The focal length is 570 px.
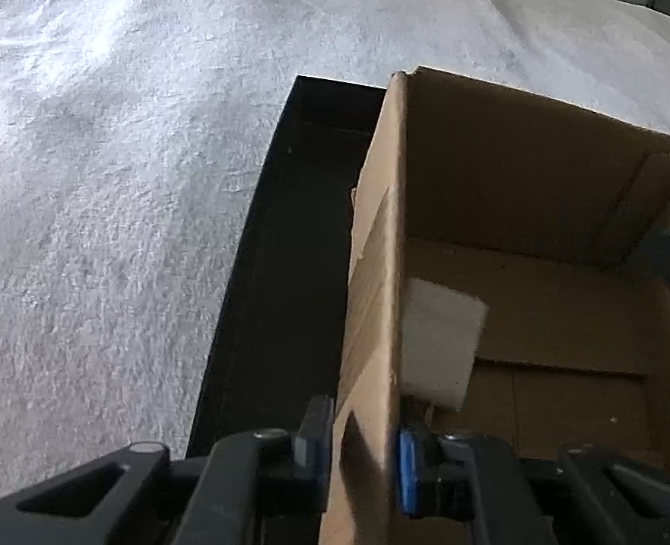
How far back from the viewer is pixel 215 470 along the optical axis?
3.46 inches

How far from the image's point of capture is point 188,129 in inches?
13.37

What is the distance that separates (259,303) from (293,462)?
6.07 inches

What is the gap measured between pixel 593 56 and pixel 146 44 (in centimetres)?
43.1

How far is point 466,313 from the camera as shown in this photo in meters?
0.230

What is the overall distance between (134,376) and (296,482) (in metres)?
0.152

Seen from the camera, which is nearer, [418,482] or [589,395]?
[418,482]

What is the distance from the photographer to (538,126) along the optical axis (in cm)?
22.4

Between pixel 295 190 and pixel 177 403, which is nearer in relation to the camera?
pixel 177 403

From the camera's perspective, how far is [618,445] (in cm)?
22.8

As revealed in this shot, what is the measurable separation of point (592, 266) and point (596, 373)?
0.207 ft

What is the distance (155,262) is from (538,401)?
0.191 m

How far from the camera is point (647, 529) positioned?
6.3cm

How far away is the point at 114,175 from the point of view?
1.004 ft

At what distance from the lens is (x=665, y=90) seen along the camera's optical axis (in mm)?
488

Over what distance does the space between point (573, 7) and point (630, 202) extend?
1.538 ft

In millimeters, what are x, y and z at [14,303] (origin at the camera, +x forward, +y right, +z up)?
(241, -154, -15)

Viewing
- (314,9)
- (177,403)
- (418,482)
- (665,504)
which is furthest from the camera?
(314,9)

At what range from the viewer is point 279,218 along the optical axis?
28.7cm

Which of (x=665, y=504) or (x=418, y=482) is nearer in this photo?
(x=665, y=504)

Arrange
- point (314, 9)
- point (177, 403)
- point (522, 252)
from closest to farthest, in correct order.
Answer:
point (177, 403) → point (522, 252) → point (314, 9)

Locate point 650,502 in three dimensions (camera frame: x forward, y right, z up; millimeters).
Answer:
(76, 51, -38)

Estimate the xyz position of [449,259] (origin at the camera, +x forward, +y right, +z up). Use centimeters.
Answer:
(27.2, 5.5, 0.6)
